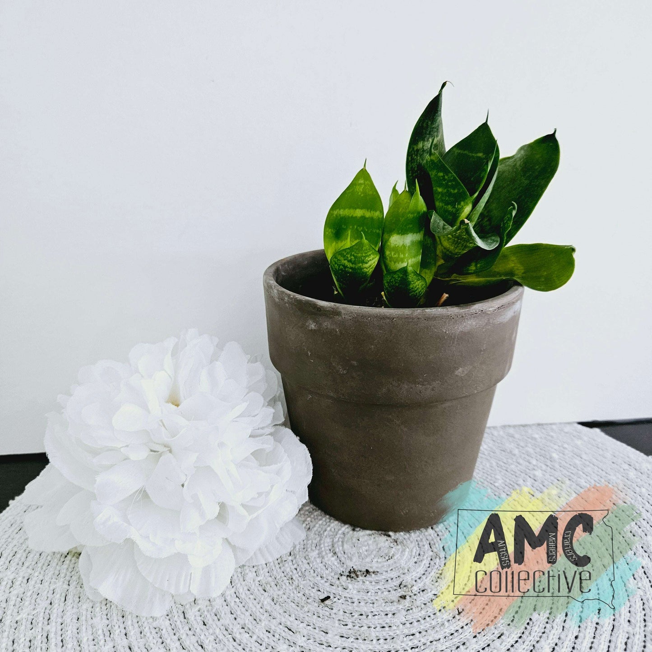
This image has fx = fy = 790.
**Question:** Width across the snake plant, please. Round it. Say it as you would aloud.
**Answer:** Eleven centimetres

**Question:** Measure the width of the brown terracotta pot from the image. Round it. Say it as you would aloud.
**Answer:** Thirteen centimetres

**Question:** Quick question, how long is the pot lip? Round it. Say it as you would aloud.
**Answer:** Twelve centimetres

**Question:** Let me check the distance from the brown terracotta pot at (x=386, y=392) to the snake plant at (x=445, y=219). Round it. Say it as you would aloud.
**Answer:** Nine centimetres

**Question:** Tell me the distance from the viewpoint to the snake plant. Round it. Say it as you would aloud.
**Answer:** Thirty-eight centimetres

